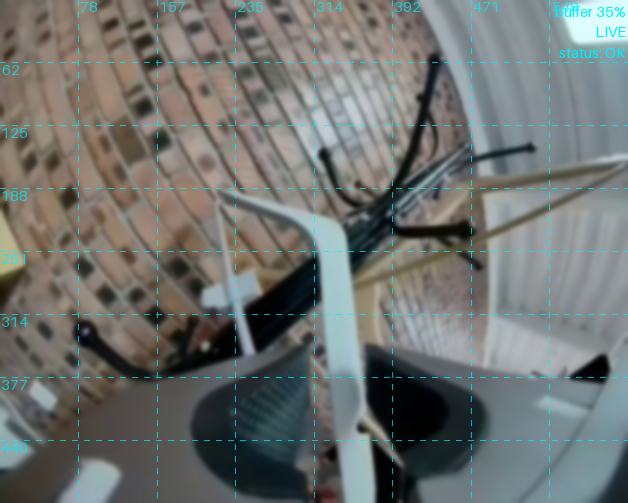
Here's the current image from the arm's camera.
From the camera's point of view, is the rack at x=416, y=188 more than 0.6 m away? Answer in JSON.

{"estimate": false}

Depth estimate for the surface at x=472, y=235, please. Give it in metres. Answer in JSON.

{"estimate_m": 0.166}

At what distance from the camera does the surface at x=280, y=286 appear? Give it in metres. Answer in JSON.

{"estimate_m": 0.241}

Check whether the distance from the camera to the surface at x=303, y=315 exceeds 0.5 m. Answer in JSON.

{"estimate": false}

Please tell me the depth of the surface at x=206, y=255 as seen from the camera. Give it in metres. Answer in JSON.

{"estimate_m": 0.443}

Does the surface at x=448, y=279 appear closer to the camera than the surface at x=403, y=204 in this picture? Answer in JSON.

{"estimate": false}

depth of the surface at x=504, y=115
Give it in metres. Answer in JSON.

{"estimate_m": 0.841}

